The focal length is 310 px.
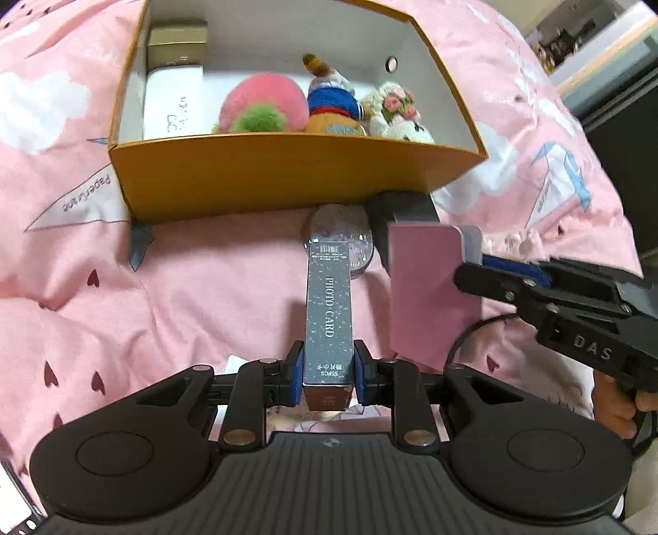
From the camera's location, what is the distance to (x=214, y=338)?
0.701ft

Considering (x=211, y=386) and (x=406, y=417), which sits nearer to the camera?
(x=406, y=417)

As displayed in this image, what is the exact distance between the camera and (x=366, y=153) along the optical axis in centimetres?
20.5

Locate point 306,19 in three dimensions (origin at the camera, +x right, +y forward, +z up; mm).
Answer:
(-27, 255, 285)

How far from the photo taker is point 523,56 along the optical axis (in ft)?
2.388

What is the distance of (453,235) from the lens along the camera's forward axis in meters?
0.183

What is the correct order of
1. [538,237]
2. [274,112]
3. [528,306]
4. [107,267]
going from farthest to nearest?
[538,237], [274,112], [107,267], [528,306]

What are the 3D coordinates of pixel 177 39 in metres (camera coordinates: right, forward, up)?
(-0.147, 0.201, 0.225)

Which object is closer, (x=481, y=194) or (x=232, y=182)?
(x=232, y=182)

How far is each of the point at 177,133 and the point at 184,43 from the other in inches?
3.98

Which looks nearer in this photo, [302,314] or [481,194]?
[302,314]

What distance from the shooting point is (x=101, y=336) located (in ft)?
0.527

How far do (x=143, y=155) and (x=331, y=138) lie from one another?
0.112 meters

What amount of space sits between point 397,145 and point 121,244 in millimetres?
209

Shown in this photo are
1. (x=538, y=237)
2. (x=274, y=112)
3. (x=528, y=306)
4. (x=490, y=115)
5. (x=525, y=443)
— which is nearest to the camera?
(x=525, y=443)

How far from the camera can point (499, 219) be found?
334mm

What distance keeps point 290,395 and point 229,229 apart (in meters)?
0.177

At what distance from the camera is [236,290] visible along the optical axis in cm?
22.8

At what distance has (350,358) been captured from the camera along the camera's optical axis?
13.3 cm

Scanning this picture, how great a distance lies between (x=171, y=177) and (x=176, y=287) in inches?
3.30

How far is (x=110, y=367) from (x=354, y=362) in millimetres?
147

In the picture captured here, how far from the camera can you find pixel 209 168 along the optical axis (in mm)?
173

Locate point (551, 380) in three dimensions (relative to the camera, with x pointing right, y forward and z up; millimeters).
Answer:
(193, 204, -92)
